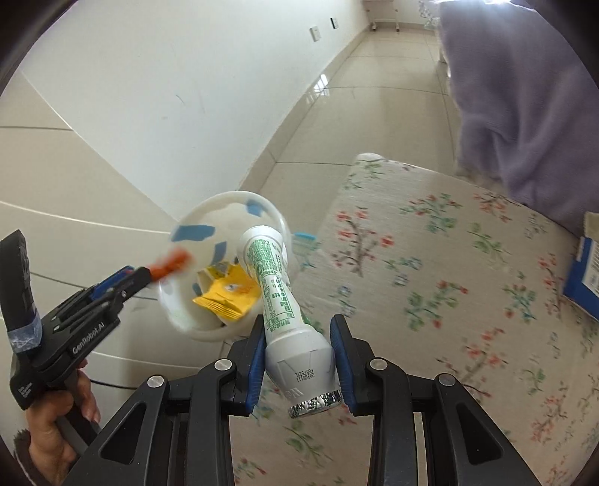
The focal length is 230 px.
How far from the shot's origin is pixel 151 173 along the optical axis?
0.39 meters

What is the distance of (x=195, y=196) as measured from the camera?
0.51 meters

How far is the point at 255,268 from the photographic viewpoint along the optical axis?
0.444 feet

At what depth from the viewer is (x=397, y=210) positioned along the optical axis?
7.32 inches

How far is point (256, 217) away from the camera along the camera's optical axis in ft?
1.00

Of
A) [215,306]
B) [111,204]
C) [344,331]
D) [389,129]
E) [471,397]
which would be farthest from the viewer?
[389,129]

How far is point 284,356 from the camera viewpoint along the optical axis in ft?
0.28

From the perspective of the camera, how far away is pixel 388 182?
199 mm

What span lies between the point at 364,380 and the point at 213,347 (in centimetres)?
52.2

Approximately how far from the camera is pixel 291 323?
3.90 inches

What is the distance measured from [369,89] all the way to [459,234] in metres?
1.05

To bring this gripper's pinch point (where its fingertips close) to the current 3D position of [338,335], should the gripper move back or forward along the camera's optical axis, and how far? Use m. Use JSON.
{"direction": "back", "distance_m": 0.033}

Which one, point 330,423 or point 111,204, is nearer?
point 330,423

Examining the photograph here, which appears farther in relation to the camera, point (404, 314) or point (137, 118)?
point (137, 118)

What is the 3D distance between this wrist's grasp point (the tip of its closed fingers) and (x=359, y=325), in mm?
53

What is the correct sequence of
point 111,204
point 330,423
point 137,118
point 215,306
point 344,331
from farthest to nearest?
point 137,118 → point 111,204 → point 215,306 → point 330,423 → point 344,331

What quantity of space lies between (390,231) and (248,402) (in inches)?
6.47

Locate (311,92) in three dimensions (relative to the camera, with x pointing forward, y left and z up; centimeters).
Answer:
(83.2, -4.8, 77.0)

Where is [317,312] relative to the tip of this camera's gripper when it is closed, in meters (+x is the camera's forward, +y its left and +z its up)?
(0.045, -0.012, -0.001)

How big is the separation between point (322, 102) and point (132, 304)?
1.04m

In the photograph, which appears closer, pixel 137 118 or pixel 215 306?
pixel 215 306

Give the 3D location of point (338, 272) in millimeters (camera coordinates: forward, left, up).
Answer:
(181, -30, -8)

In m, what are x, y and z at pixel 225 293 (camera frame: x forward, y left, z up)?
(0.243, 0.083, -0.033)

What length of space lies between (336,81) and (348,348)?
130.9 centimetres

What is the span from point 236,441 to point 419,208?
259 mm

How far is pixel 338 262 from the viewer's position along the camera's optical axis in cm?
18.5

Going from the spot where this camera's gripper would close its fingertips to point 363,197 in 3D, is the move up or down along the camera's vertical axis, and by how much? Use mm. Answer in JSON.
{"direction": "up", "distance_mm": 96}
